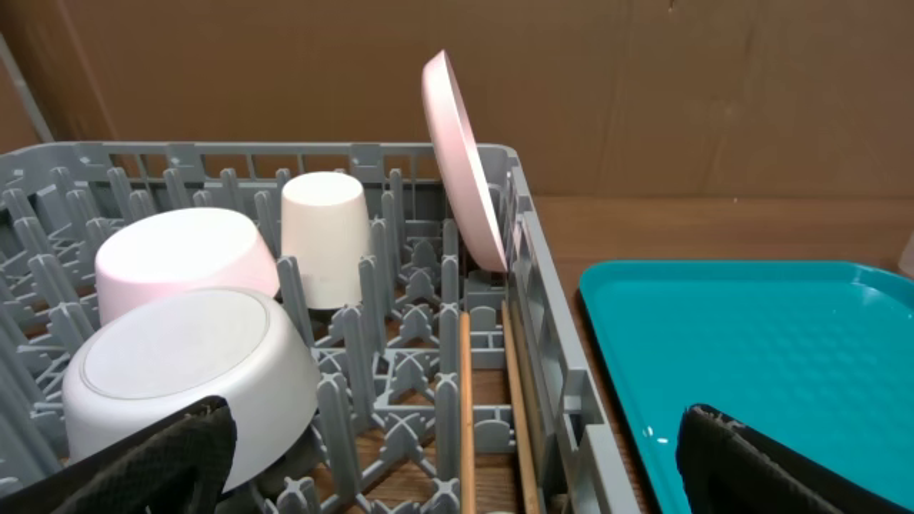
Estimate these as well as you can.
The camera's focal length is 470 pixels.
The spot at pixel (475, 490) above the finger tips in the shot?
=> No.
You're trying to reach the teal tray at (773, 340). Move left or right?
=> Should be right.
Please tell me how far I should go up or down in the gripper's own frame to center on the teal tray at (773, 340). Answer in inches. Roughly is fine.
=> It's 6 in down.
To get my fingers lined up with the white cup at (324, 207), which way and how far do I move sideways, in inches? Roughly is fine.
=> Should be 4 in to the left.
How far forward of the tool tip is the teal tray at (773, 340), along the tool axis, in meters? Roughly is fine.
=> 0.23 m more.
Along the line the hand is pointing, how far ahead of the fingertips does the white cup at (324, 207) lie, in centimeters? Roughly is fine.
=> Looks like 22 cm.
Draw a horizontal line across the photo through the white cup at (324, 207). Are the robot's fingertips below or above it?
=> The robot's fingertips appear below the white cup at (324, 207) in the photo.
